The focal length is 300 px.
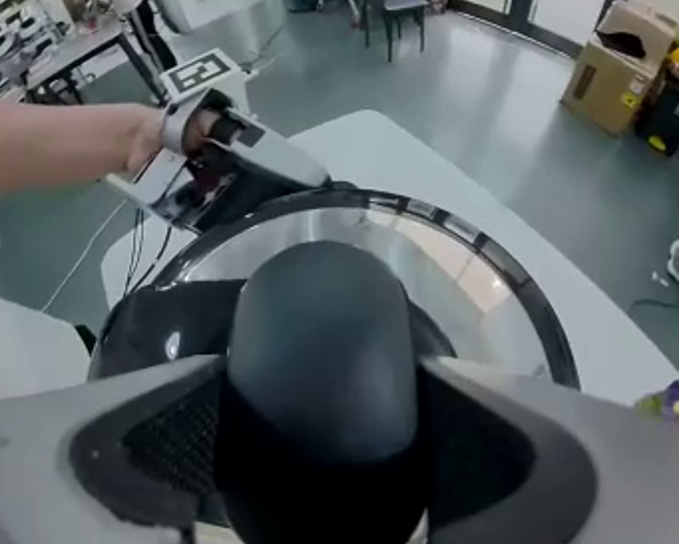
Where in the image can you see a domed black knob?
[323, 361]

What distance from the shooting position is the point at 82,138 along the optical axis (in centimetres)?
19.3

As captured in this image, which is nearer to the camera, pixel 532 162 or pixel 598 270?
pixel 598 270

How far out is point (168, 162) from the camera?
0.207 m

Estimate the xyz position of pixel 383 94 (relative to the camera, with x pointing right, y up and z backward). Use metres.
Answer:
(0.317, 1.198, -1.819)

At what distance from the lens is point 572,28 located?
173.3cm

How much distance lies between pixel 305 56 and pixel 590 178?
231.0 cm

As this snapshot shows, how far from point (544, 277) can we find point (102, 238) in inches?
79.22

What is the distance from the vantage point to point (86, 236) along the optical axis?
1.502 meters

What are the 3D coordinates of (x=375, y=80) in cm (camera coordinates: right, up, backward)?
(28.0, 137.1, -189.4)

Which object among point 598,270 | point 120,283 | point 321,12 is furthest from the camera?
point 321,12

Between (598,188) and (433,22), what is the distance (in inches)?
87.14

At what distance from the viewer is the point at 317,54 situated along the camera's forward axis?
2.129 meters

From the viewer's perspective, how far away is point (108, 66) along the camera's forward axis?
8.163ft

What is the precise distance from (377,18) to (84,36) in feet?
8.657

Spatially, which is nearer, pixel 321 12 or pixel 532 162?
pixel 532 162

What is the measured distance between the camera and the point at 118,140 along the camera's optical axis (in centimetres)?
20.7

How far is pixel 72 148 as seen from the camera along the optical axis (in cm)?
19.2
